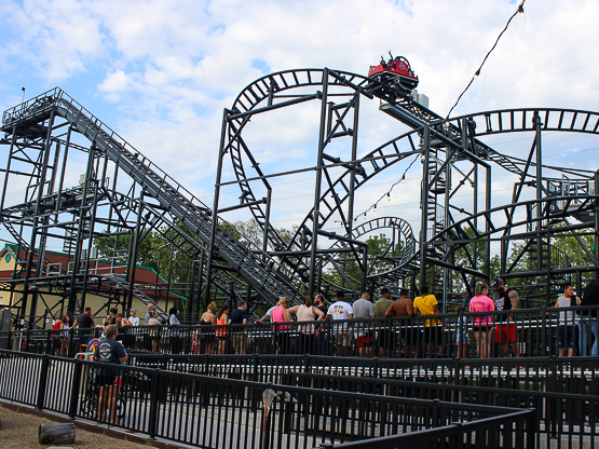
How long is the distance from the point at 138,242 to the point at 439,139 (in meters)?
14.8

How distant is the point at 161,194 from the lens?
29.0m

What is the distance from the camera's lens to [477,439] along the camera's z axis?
4178 millimetres

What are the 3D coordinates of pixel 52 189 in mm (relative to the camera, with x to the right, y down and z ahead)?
(-14750, -2098, 36005)

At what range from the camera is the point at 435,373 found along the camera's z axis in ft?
31.8

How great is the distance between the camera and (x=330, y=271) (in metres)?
75.6

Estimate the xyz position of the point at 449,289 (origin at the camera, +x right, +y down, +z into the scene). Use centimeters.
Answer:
(846, 368, 3321)

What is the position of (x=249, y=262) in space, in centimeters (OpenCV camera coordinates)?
(-208, 161, 2505)

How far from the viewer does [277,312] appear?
45.3 feet

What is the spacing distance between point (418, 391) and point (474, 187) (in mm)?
20563

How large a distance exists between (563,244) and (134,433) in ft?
179

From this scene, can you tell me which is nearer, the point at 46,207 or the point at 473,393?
the point at 473,393

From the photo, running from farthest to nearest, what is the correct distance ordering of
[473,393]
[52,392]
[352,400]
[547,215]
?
[547,215], [52,392], [473,393], [352,400]

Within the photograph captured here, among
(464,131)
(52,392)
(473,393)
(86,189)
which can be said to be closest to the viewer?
(473,393)

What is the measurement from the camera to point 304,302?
1364 centimetres

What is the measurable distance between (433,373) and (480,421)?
5722 mm

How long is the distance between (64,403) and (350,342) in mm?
5261

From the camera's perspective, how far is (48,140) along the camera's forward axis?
1395 inches

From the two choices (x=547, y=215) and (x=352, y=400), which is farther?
(x=547, y=215)

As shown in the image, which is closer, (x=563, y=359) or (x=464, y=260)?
(x=563, y=359)

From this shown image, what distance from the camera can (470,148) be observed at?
25822 millimetres

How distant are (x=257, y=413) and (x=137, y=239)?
22.4 meters

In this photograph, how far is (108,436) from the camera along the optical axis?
911 cm
